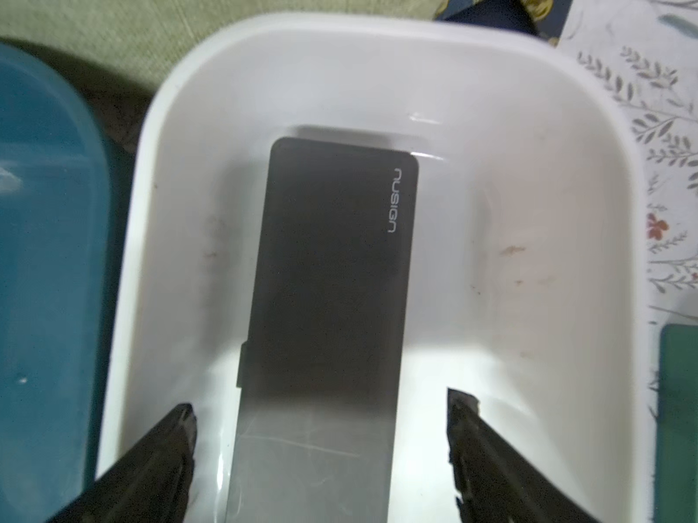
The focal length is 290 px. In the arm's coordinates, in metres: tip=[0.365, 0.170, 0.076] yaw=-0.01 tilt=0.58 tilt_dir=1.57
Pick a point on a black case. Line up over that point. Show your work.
Black case: at (332, 281)
Where the gripper would land: (322, 391)
Error right in the image ≈ 0.004 m
Error up in the image ≈ 0.044 m
Image right, in the arm's axes = (cos(yaw), sin(yaw)) = (cos(-0.01), sin(-0.01)) = (1.000, -0.010)
Image up, in the arm's axes = (-sin(yaw), cos(yaw)) = (0.010, 1.000)
Move = error right × image right + error up × image up = 0.004 × (1.000, -0.010) + 0.044 × (0.010, 1.000) = (0.004, 0.044) m
Target = tip + move = (0.365, 0.170) + (0.004, 0.044) = (0.369, 0.214) m
Length of the move = √(0.004² + 0.044²) = 0.044 m
Lined up before the move (within 0.02 m)? 0.044 ≥ 0.02, so no
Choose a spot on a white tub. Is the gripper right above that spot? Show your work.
White tub: at (540, 217)
Where the gripper would land: (322, 391)
Error right in the image ≈ 0.094 m
Error up in the image ≈ 0.070 m
Image right, in the arm's axes = (cos(yaw), sin(yaw)) = (cos(-0.01), sin(-0.01)) = (1.000, -0.010)
Image up, in the arm's axes = (-sin(yaw), cos(yaw)) = (0.010, 1.000)
Move = error right × image right + error up × image up = 0.094 × (1.000, -0.010) + 0.070 × (0.010, 1.000) = (0.095, 0.069) m
Target = tip + move = (0.365, 0.170) + (0.095, 0.069) = (0.460, 0.239) m
Length of the move = √(0.095² + 0.069²) = 0.117 m
Lined up (within 0.02 m)? 0.117 ≥ 0.02, so no
